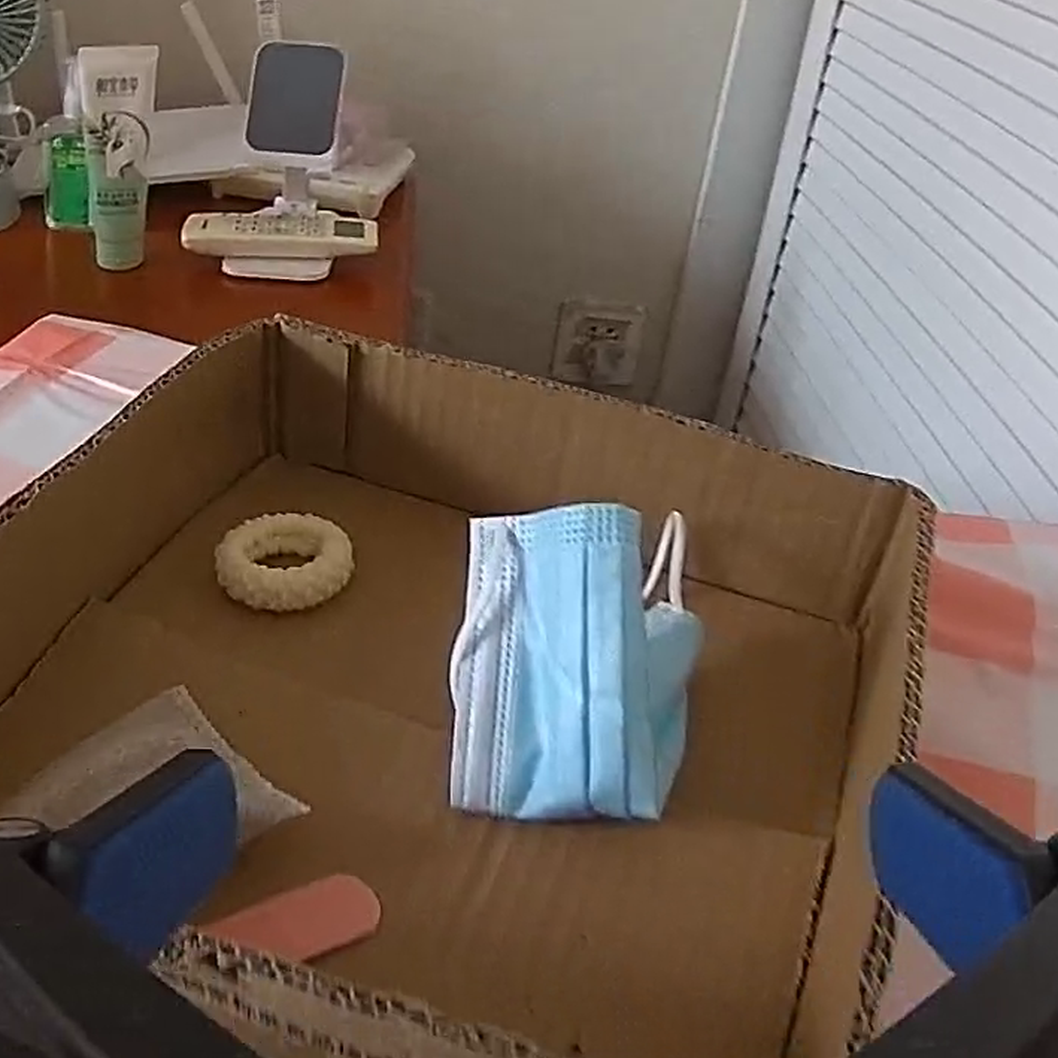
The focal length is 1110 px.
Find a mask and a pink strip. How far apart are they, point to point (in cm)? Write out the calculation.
Mask: at (566, 672), depth ~ 29.4 cm
Pink strip: at (305, 911), depth ~ 26.2 cm
Difference across the image ~ 8.7 cm
Depth difference = 29.4 - 26.2 = 3.2 cm
Distance = sqrt(difference across the image**2 + depth difference**2) = sqrt(8.7**2 + 3.2**2) = 9.3 cm
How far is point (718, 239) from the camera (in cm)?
103.7
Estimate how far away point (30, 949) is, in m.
0.07
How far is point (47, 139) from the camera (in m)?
0.72
